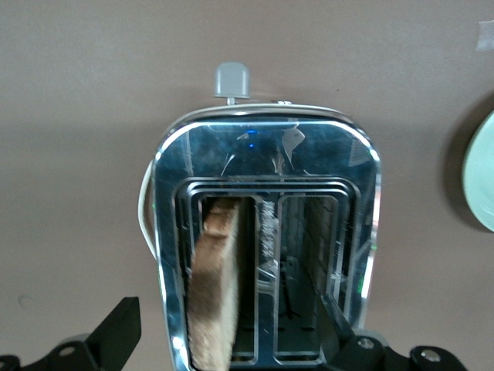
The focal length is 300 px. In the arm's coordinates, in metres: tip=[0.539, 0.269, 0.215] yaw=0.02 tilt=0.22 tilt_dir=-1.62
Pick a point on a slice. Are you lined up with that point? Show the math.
Slice: at (214, 294)
Going straight down, the gripper lands at: (232, 282)
Gap right in the picture ~ -0.009 m
Gap up in the picture ~ 0.004 m
Picture right, in the arm's axes = (cos(yaw), sin(yaw)) = (cos(0.02), sin(0.02)) = (1.000, 0.020)
Picture up, in the arm's axes = (-sin(yaw), cos(yaw)) = (-0.020, 1.000)
Move = gap right * picture right + gap up * picture up = -0.009 * (1.000, 0.020) + 0.004 * (-0.020, 1.000) = (-0.009, 0.004) m
New position = tip + move = (0.539, 0.269) + (-0.009, 0.004) = (0.530, 0.273) m
Distance to move = sqrt((-0.009)**2 + 0.004**2) = 0.010 m
Lined up (within 0.02 m)? 0.010 < 0.02, so yes
